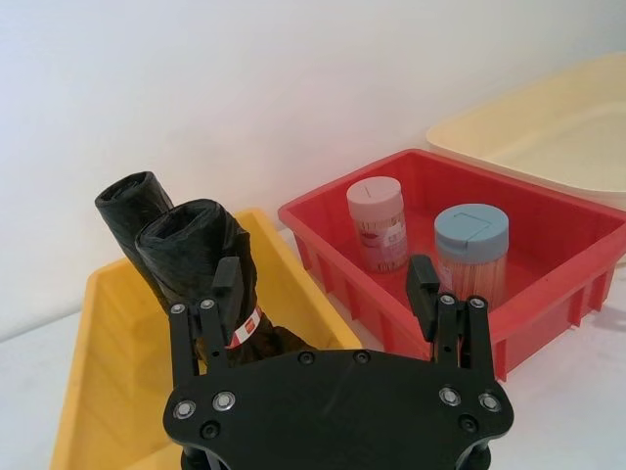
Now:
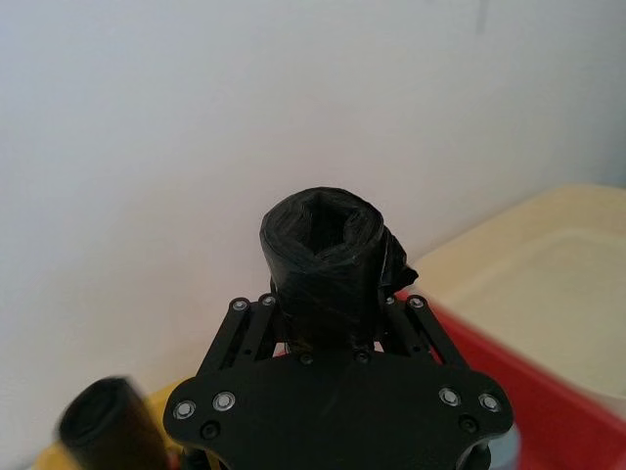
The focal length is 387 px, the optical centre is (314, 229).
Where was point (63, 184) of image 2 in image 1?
[96, 33]
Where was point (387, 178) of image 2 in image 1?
[400, 44]
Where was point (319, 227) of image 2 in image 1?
moved
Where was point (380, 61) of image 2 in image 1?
out of view
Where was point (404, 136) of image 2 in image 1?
out of view
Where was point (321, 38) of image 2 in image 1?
out of view
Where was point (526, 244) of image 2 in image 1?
[553, 125]
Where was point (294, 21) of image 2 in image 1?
out of view
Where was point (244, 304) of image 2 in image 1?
on the gripper
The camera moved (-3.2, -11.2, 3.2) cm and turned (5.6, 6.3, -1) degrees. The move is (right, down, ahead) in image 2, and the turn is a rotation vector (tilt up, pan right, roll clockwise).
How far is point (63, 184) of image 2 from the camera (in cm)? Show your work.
Match in image 1: (96, 33)
Lens distortion: small
Without the rotation = (96, 33) rotated by (-5.6, -6.3, 1) degrees = (51, 63)
Disparity in y = 63 − 184 = -121 px
Pixels from centre = 63 − 229 = -166 px
Depth = (focal length × move down − pixels from centre × move ahead) ÷ disparity = (387 × (-11.2) − (-166) × 3.2) ÷ (-121) = (-4334.4 − (-531.2)) ÷ (-121) = -3803.2 ÷ (-121) = 31.4 cm
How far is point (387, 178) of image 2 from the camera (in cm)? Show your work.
Match in image 1: (400, 44)
Lens distortion: small
Without the rotation = (400, 44) rotated by (-5.6, -6.3, 1) degrees = (356, 92)
Disparity in y = 92 − 178 = -86 px
Pixels from centre = 92 − 229 = -137 px
Depth = (focal length × move down − pixels from centre × move ahead) ÷ disparity = (387 × (-11.2) − (-137) × 3.2) ÷ (-86) = (-4334.4 − (-438.4)) ÷ (-86) = -3896 ÷ (-86) = 45.3 cm
